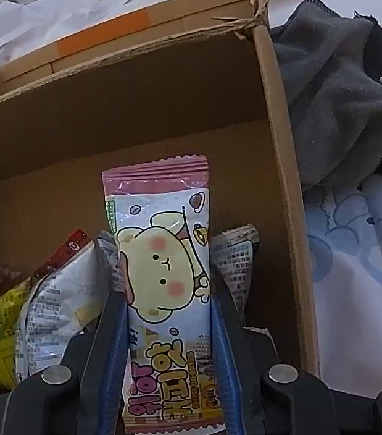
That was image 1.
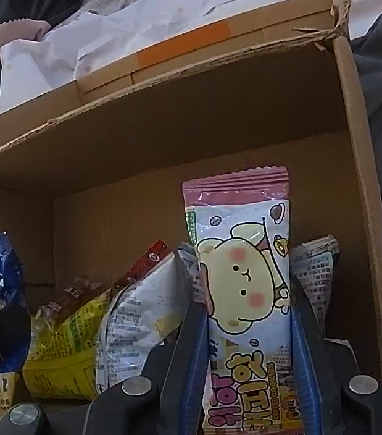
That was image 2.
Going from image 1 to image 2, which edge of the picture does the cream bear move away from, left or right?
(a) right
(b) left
b
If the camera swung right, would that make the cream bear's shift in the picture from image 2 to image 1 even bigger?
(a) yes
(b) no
a
